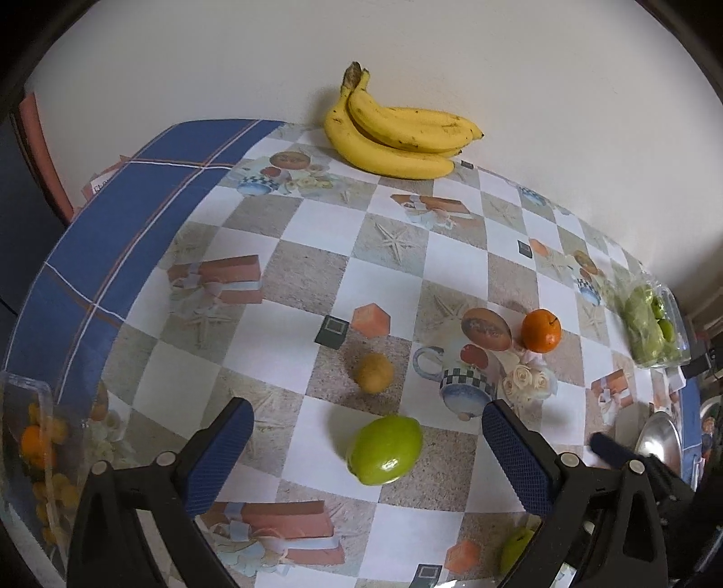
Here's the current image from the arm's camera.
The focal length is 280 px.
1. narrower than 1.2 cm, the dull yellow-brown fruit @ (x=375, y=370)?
No.
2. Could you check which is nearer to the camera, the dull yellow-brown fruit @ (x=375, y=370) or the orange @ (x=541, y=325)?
The dull yellow-brown fruit.
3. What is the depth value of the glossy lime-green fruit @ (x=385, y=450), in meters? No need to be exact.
0.14 m.
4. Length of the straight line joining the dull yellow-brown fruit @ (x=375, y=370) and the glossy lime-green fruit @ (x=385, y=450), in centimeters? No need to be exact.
5 cm.
